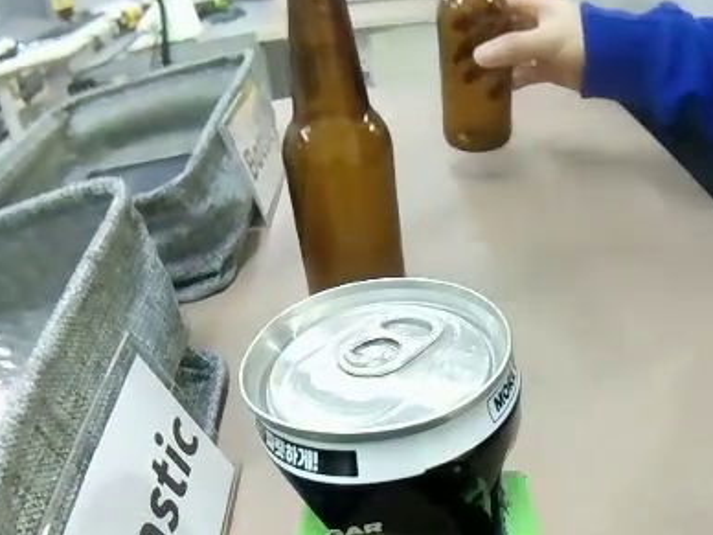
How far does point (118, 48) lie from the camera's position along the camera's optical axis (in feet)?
6.367

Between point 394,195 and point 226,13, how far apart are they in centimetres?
217.4

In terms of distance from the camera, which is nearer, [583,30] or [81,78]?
[583,30]

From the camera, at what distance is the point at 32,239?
32.0 cm

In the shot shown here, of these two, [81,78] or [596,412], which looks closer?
[596,412]

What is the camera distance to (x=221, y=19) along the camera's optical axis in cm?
215.7

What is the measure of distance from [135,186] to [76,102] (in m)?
0.130

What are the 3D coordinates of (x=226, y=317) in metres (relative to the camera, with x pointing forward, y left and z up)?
(0.399, 0.079, -0.029)

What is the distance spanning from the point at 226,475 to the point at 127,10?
2.499m

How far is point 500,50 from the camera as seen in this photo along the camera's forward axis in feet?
1.454

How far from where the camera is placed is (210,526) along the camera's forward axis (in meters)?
0.251

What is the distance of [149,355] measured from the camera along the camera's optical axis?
0.264 m

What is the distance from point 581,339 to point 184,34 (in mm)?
1852

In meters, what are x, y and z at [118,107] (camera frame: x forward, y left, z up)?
(0.631, 0.239, 0.164)

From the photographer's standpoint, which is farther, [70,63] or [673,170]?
[70,63]

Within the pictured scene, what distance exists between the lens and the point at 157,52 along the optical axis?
1.891 metres

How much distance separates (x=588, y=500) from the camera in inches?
9.82
